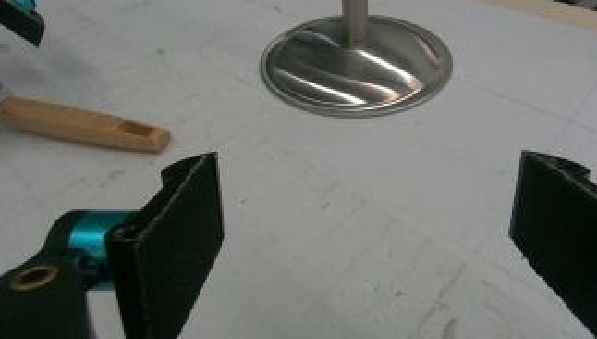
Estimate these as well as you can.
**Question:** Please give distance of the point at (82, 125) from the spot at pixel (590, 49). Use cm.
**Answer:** 36.6 centimetres.

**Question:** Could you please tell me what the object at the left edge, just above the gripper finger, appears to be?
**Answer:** A wooden handle

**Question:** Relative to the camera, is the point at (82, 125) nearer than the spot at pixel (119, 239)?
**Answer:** No.

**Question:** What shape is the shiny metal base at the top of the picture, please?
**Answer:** The metal base is round, like a disc.

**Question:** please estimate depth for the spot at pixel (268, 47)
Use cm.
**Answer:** 33.3 centimetres.

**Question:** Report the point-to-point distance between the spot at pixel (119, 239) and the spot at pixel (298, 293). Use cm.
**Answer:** 12.3 centimetres.

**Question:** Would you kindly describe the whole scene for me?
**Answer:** Two black gripper fingers reach in from the left and right over a pale, scuffed surface. Beyond them stands a shiny round metal base with a post rising from it, and a light wooden handle lies to the left. Part of another dark and teal item shows in the top left corner.

